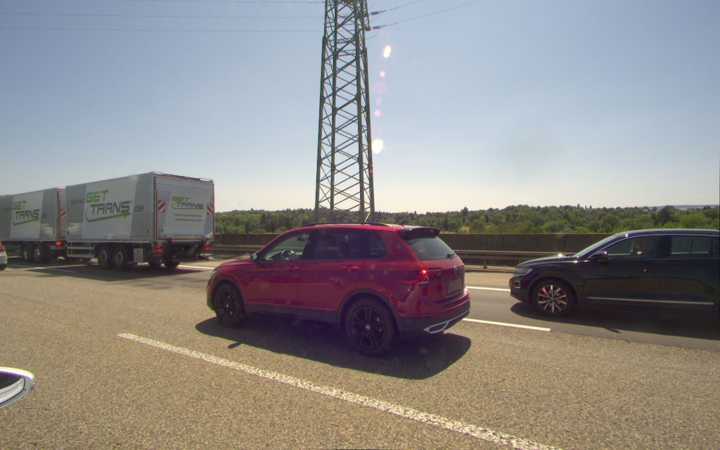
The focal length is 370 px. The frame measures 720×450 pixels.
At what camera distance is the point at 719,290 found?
538 cm

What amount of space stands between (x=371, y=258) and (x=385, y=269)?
28 cm

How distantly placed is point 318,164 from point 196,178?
32.7 meters

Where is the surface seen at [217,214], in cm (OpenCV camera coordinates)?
(-602, -70, 1550)

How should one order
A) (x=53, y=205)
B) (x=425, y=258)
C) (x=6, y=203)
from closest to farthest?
(x=425, y=258) → (x=53, y=205) → (x=6, y=203)

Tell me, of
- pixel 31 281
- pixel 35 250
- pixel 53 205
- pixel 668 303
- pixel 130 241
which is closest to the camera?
pixel 668 303

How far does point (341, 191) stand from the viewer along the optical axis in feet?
172

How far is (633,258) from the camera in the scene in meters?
7.21

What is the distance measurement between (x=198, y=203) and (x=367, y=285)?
12531mm

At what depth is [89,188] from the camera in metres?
16.1

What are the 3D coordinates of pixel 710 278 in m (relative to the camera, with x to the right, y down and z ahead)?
(5.21, 0.66, 5.48)

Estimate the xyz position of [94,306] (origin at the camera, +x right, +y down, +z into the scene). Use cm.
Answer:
(-559, 150, 775)

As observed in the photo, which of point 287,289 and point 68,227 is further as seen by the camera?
point 68,227

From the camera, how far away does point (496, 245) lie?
15567mm

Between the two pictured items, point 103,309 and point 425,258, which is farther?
point 103,309

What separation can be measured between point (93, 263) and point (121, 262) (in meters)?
4.60

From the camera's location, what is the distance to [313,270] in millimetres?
4970

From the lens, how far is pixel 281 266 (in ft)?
17.5

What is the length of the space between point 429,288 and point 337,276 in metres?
1.20

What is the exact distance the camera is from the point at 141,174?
45.6ft

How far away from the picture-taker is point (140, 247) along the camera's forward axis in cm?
1507

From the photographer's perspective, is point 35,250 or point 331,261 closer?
point 331,261

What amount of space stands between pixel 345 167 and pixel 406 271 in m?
42.7
